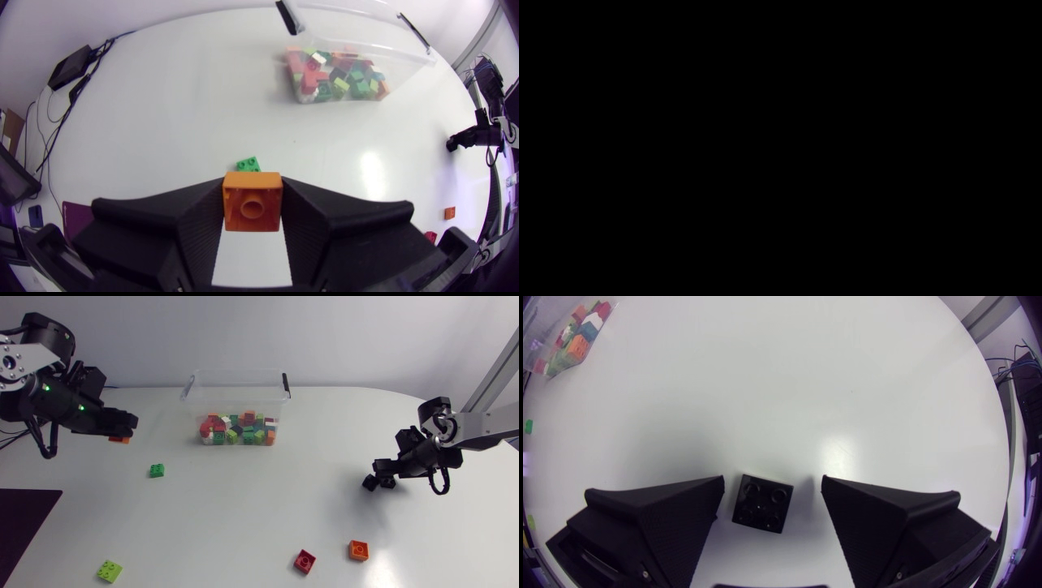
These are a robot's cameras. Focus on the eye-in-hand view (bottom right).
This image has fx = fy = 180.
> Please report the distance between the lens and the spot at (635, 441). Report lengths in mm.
The camera sees the spot at (635, 441) at a depth of 126 mm.
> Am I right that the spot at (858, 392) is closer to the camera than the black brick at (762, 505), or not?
no
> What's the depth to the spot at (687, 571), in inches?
Looking through the camera, the spot at (687, 571) is about 2.4 in away.
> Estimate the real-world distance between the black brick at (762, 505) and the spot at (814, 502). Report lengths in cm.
The actual distance between the black brick at (762, 505) and the spot at (814, 502) is close to 3.9 cm.
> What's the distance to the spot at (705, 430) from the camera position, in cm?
In this image, the depth of the spot at (705, 430) is roughly 13.0 cm.
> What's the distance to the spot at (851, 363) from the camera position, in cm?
Along the camera's viewing axis, the spot at (851, 363) is 14.5 cm out.
